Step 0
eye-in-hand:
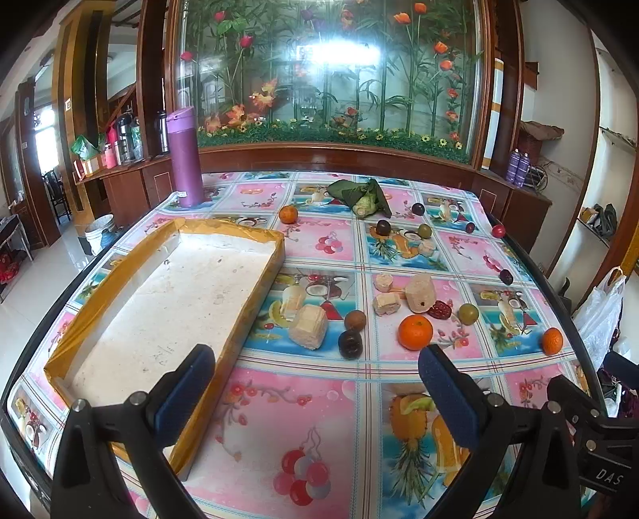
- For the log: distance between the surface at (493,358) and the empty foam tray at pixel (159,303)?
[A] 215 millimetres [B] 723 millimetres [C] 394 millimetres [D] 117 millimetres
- [C] 394 millimetres
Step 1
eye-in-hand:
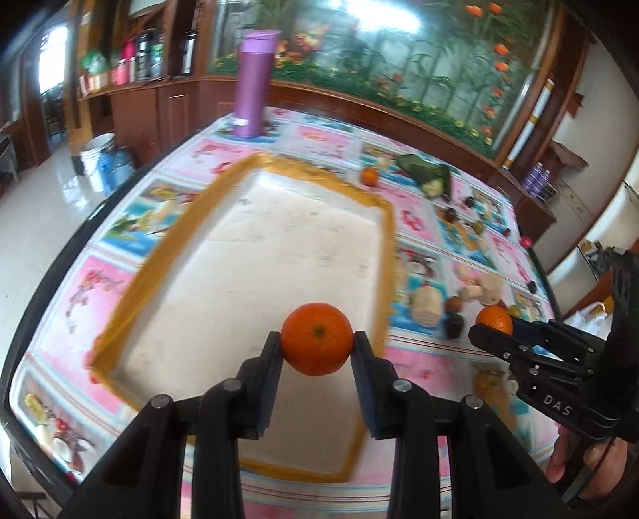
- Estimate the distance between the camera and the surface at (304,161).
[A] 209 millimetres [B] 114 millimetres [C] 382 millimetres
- [C] 382 millimetres
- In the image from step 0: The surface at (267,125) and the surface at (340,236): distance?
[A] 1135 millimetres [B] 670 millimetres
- [A] 1135 millimetres
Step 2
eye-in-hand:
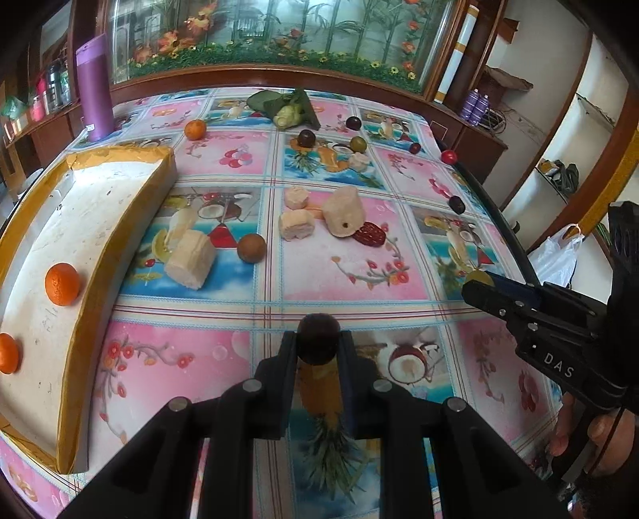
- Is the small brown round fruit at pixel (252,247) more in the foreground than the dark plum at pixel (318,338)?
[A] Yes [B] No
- [B] No
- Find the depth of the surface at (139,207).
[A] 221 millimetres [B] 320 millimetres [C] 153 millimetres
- [C] 153 millimetres
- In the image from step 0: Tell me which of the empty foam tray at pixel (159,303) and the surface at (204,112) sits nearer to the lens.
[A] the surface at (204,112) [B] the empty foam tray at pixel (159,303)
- [B] the empty foam tray at pixel (159,303)
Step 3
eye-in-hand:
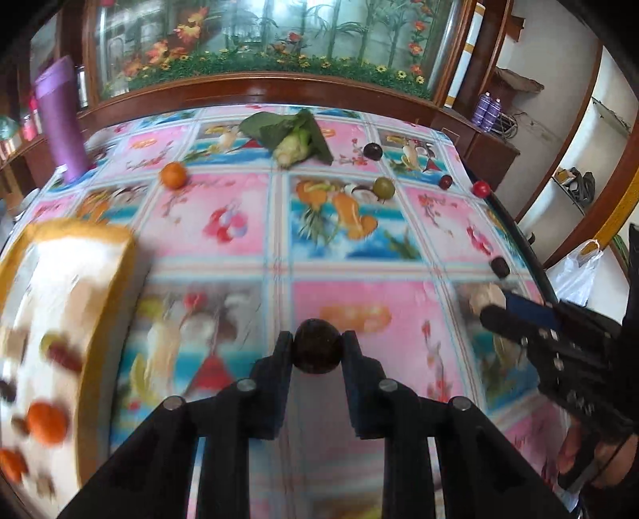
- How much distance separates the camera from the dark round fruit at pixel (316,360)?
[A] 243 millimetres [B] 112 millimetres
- [B] 112 millimetres
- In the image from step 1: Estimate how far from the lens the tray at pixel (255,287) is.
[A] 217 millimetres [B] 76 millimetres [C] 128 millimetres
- [A] 217 millimetres
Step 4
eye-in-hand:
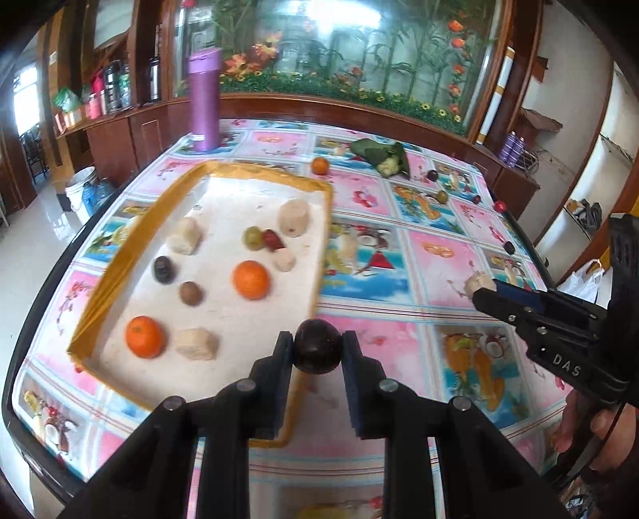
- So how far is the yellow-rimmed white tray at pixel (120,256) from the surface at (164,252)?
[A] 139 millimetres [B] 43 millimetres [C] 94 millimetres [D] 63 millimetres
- [D] 63 millimetres
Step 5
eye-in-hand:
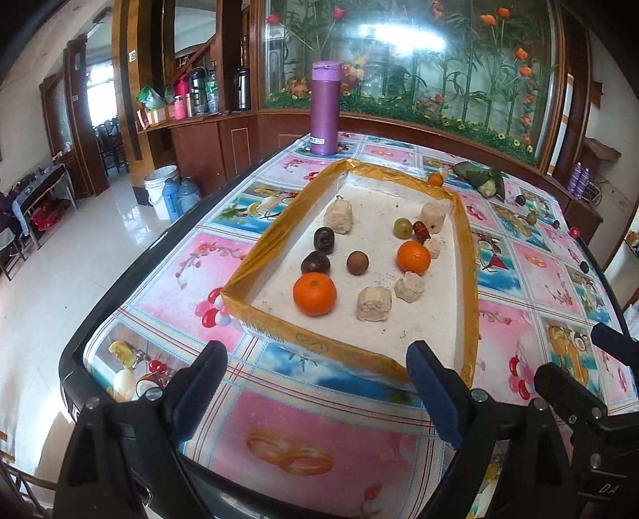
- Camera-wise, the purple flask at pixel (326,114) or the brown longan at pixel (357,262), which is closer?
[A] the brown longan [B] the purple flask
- [A] the brown longan
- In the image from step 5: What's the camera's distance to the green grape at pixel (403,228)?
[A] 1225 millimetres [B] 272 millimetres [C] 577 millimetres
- [B] 272 millimetres
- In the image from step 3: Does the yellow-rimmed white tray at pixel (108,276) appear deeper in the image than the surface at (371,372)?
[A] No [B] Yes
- [B] Yes
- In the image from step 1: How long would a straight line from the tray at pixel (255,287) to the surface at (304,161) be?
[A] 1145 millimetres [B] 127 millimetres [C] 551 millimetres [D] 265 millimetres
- [D] 265 millimetres
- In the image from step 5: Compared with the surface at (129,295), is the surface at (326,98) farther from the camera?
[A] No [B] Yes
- [B] Yes
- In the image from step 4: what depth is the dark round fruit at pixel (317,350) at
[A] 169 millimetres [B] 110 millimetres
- [B] 110 millimetres
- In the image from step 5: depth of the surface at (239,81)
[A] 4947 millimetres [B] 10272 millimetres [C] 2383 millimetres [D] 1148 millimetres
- [D] 1148 millimetres
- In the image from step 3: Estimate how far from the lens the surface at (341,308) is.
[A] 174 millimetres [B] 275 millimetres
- [A] 174 millimetres
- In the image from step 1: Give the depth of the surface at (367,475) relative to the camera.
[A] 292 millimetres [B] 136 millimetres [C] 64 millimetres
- [B] 136 millimetres
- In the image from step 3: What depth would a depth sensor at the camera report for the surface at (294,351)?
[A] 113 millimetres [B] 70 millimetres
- [A] 113 millimetres
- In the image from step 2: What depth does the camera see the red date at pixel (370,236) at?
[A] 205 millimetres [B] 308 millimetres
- [A] 205 millimetres
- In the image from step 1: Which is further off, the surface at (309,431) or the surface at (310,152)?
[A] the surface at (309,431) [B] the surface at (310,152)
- [B] the surface at (310,152)
